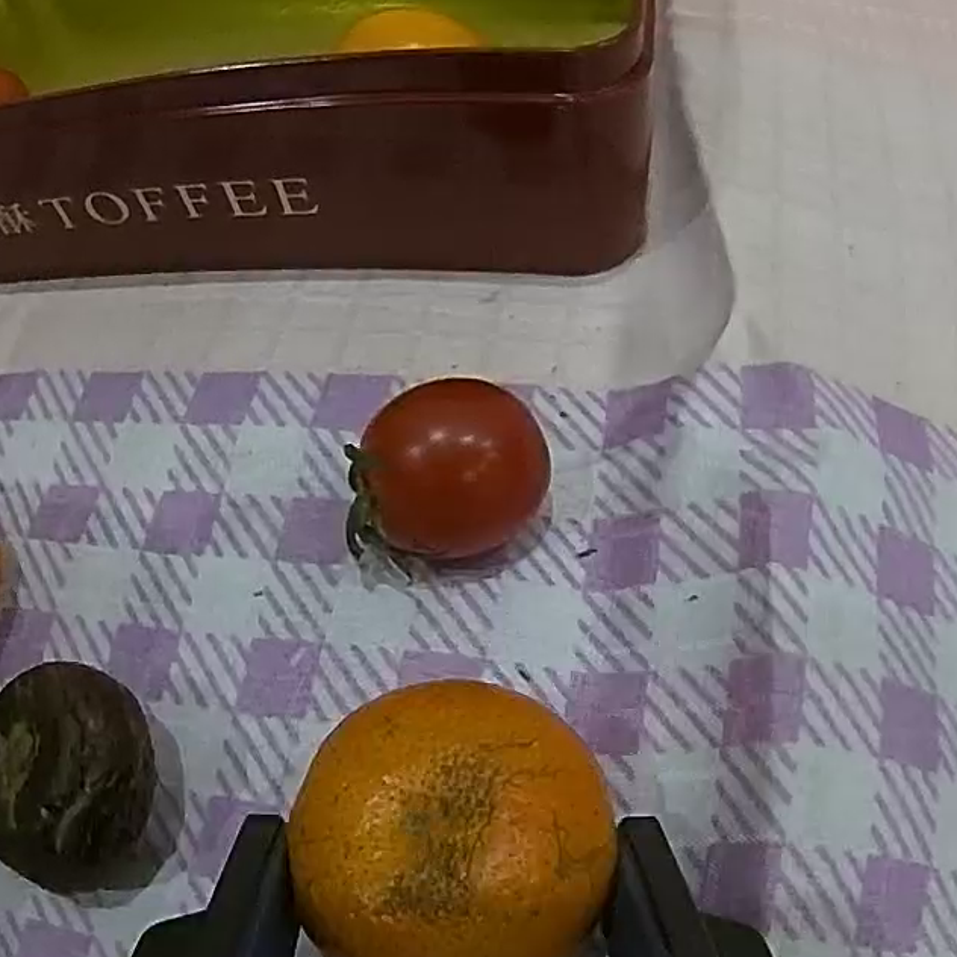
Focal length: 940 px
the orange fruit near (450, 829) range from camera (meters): 0.10
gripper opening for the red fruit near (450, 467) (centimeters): 3
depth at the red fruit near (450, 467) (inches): 5
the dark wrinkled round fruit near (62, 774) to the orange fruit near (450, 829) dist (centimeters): 6
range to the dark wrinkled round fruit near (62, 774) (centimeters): 12
